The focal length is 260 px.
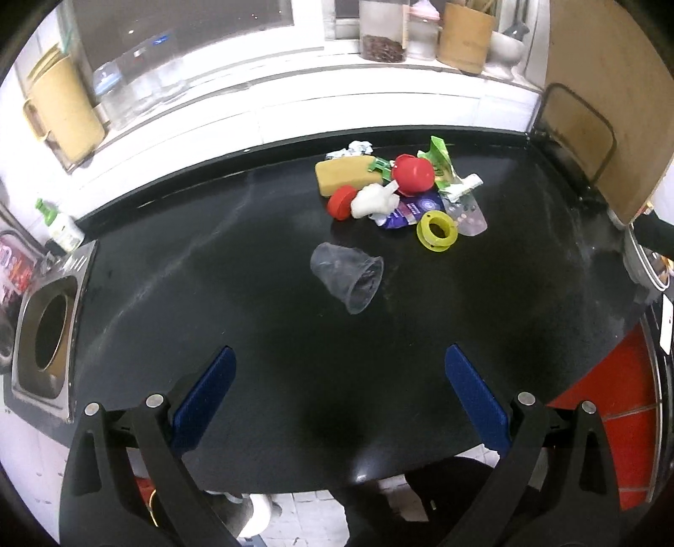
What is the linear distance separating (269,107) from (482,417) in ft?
1.56

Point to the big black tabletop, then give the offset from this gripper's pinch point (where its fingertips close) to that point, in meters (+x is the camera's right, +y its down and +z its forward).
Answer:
(253,295), offset (-0.108, -0.006, 0.190)

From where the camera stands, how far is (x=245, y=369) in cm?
27.4

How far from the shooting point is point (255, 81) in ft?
1.04

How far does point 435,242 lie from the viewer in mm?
323

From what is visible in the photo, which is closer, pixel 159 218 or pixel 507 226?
pixel 507 226

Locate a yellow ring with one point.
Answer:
[437,231]

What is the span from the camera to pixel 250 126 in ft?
1.27

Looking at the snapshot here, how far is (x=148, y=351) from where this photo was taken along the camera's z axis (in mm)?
281

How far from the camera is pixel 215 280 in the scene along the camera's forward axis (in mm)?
333

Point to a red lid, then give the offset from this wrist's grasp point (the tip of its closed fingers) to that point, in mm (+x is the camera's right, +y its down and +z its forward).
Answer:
[413,175], offset (110, -176, 213)

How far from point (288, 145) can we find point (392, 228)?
249 millimetres

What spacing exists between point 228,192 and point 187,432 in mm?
436

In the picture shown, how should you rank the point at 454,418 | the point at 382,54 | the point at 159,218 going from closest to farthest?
1. the point at 454,418
2. the point at 382,54
3. the point at 159,218

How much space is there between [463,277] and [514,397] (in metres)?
0.28

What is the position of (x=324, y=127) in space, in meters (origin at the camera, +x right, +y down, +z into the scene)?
(-0.023, -0.269, 0.424)

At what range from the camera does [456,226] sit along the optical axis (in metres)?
0.33

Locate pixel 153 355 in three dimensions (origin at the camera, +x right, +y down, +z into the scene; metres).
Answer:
(-0.257, 0.115, 0.279)

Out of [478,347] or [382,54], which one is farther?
[382,54]

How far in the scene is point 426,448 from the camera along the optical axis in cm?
22.1

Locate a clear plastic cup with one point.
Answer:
[348, 276]

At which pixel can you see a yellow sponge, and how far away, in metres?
(346,177), 0.378 metres
